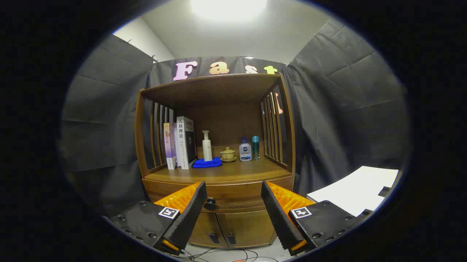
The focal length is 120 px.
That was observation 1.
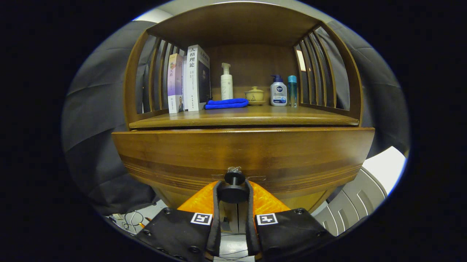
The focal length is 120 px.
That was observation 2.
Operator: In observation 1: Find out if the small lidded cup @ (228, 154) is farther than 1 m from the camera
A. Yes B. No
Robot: B.
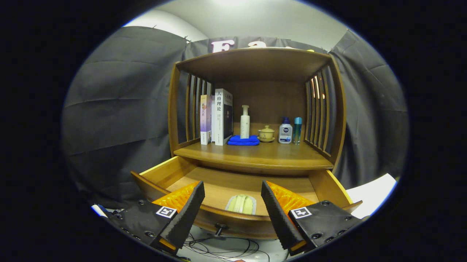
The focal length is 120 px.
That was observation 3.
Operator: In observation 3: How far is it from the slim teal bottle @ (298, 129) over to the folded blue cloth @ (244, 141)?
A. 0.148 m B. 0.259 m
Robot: B.
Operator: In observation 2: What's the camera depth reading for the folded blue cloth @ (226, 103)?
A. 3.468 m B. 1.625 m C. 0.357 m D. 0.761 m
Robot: C.
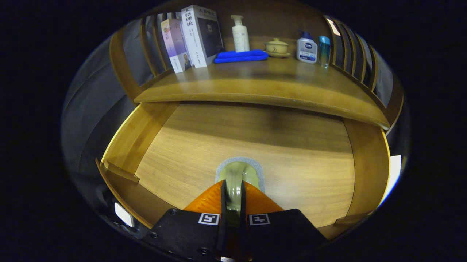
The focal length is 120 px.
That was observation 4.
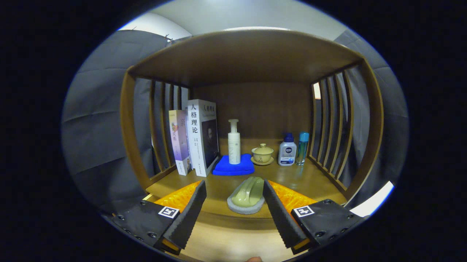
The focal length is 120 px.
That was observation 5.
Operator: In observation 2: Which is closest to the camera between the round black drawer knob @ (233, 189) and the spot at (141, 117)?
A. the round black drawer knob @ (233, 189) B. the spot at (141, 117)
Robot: A.
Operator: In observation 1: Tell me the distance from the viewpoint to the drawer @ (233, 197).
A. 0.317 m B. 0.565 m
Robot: A.
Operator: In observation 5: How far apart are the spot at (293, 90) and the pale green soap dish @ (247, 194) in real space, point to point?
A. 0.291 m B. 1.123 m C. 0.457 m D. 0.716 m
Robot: C.
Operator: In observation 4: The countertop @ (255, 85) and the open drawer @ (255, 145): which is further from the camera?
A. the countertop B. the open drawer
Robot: B.
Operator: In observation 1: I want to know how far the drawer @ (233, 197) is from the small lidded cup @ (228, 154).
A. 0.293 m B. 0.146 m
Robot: A.
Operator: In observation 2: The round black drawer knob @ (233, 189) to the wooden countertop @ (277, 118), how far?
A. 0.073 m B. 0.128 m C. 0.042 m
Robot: B.
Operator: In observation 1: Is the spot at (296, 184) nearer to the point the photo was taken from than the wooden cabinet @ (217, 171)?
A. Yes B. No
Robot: B.
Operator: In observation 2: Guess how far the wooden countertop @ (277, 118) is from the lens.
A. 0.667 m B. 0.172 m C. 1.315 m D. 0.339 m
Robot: B.
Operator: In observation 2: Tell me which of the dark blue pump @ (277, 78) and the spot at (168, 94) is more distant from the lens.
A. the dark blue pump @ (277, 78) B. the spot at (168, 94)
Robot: A.
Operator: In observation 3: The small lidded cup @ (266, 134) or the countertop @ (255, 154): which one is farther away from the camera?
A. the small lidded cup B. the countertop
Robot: A.
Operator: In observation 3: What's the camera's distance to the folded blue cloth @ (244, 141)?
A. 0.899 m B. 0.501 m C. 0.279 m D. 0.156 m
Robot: B.
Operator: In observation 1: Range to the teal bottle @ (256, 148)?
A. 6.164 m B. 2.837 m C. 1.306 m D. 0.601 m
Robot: D.
